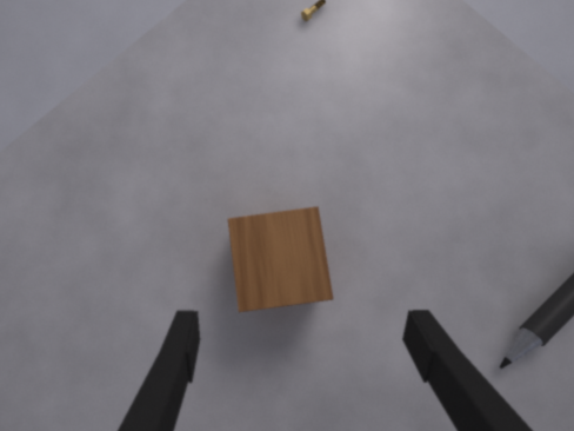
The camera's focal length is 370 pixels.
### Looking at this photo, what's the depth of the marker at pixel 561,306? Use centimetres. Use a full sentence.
From the lens, the marker at pixel 561,306 is about 24.6 centimetres away.

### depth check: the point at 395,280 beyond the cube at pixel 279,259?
Yep.

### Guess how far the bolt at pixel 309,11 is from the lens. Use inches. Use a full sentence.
The bolt at pixel 309,11 lies at roughly 10.9 inches from the camera.

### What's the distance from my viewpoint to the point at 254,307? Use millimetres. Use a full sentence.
The camera is separated from the point at 254,307 by 197 millimetres.

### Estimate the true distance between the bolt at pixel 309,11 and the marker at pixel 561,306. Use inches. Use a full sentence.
A straight line from the bolt at pixel 309,11 to the marker at pixel 561,306 would be 10.4 inches long.

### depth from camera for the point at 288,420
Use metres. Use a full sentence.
Measured from the camera, the point at 288,420 is 0.238 metres away.

